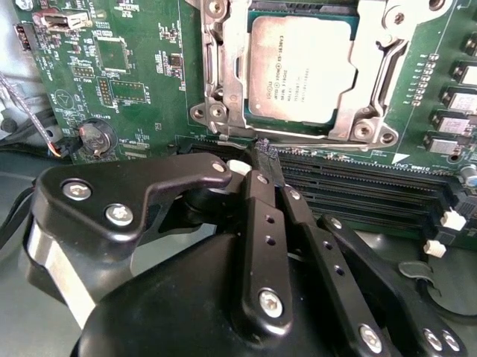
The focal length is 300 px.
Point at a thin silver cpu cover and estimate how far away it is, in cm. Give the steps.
Location: (302, 71)
Edge pixels: (249, 66), (355, 72)
Apparent size = sqrt((355 - 249)**2 + (72 - 66)**2) = 106 px
Actual size ~ 4.4 cm
Depth = focal length * actual size / apparent size = 300 * 4.4 / 106 = 12.5 cm
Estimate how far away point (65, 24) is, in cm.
13.3
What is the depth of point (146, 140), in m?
0.176
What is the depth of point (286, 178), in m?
0.164
